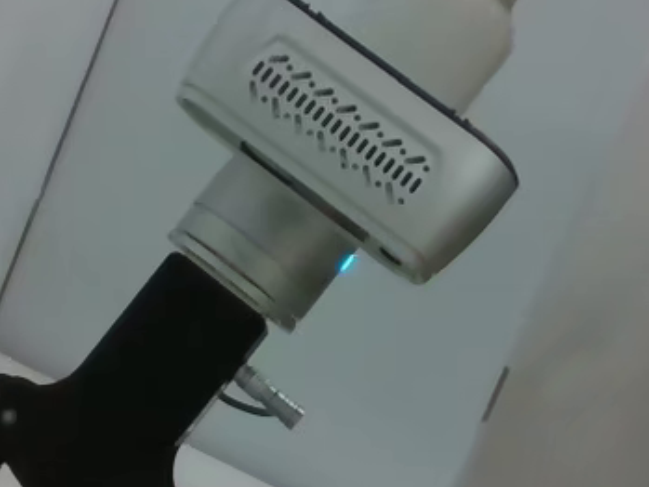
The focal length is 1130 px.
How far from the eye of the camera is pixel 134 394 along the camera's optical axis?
1.286ft

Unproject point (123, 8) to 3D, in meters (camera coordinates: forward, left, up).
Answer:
(0.881, 0.156, 0.182)

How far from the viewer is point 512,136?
0.83 meters

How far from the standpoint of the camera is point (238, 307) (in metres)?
0.39

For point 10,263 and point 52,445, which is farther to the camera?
point 10,263

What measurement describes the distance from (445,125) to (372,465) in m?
0.51

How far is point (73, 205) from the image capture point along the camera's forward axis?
2.901 ft

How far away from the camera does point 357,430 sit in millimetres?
839

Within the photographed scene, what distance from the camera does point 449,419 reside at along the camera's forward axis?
83.3cm

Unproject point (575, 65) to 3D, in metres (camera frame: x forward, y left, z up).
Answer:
(0.818, -0.176, 0.125)

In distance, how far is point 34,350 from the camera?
88.2 cm

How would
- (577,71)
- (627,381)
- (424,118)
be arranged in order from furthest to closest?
1. (627,381)
2. (577,71)
3. (424,118)

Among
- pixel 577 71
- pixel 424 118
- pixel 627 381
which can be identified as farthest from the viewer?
pixel 627 381

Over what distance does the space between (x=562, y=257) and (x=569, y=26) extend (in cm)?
16.3

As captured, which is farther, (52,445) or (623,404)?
(623,404)

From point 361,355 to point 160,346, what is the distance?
459mm

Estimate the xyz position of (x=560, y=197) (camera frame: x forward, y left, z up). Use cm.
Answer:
(82.4, -16.8, 3.2)

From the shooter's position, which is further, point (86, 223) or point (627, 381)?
point (627, 381)

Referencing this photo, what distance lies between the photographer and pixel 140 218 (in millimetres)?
874

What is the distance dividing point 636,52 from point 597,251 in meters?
1.04

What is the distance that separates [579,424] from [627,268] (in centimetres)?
26.3

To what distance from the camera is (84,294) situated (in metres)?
0.88

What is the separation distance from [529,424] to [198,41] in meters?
1.15
